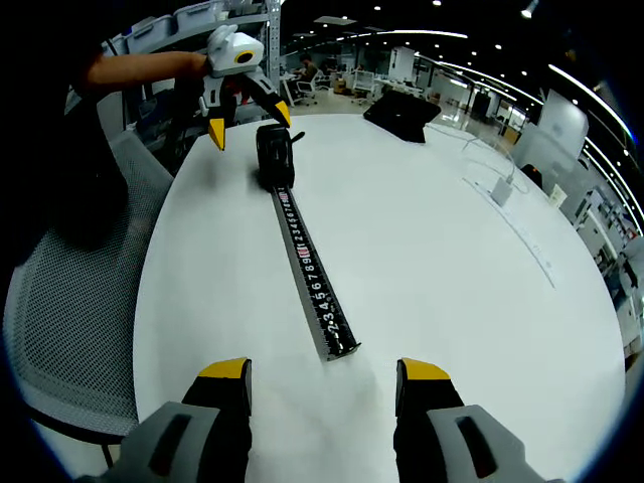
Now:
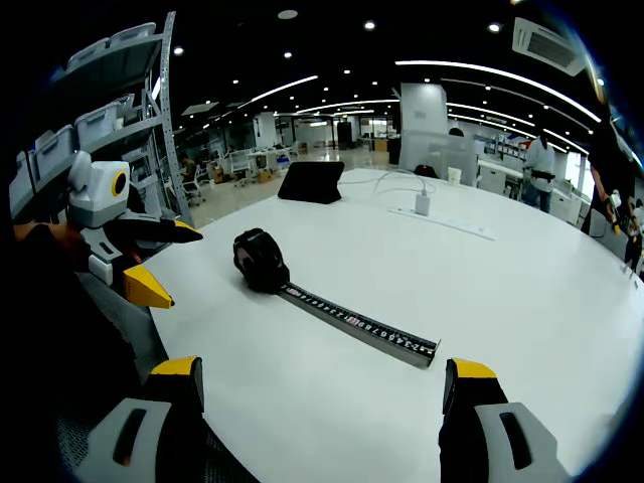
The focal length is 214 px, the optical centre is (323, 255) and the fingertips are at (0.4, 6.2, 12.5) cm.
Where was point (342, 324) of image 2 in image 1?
[292, 249]
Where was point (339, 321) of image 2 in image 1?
[292, 244]
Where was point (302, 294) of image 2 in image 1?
[288, 202]
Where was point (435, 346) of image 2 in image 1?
[354, 346]
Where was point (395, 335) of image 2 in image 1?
[326, 297]
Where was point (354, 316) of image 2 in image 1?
[309, 248]
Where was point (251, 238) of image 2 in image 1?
[273, 129]
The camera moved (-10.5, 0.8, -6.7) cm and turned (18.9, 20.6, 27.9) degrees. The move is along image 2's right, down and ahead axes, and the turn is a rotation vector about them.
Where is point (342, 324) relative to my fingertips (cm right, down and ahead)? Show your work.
Match in image 1: (292, 249)
Lens distortion: small
With the camera's turn undone = (292, 249) rotated by (-18.9, -20.6, -27.9) degrees = (223, 363)
Disparity in x = 223 − 342 = -119 px
Pixels from centre = 223 − 323 = -100 px
Depth = (focal length × move right − pixels from centre × move ahead) / disparity = (214 × (-10.5) − (-100) × (-6.7)) / (-119) = (-2247 − 670) / (-119) = -2917 / (-119) = 24.5 cm
Right of the camera ≈ 2.2 cm
Down from the camera ≈ 8.2 cm
From the fingertips = (right, down, depth) − fingertips = (2.2, 8.2, 24.5) − (0.4, 6.2, 12.5) = (1.8, 2.0, 12.0) cm
Between the fingers? no
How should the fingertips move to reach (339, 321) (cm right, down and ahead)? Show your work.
Match in image 1: (292, 244)
Lens distortion: small
With the camera's turn undone = (292, 244) rotated by (-18.9, -20.6, -27.9) degrees = (221, 358)
Disparity in x = 221 − 339 = -118 px
Pixels from centre = 221 − 323 = -102 px
Depth = (focal length × move right − pixels from centre × move ahead) / disparity = (214 × (-10.5) − (-102) × (-6.7)) / (-118) = (-2247 − 683.4) / (-118) = -2930.4 / (-118) = 24.8 cm
Right of the camera ≈ 1.9 cm
Down from the camera ≈ 7.9 cm
From the fingertips = (right, down, depth) − fingertips = (1.9, 7.9, 24.8) − (0.4, 6.2, 12.5) = (1.5, 1.7, 12.3) cm
Between the fingers? no
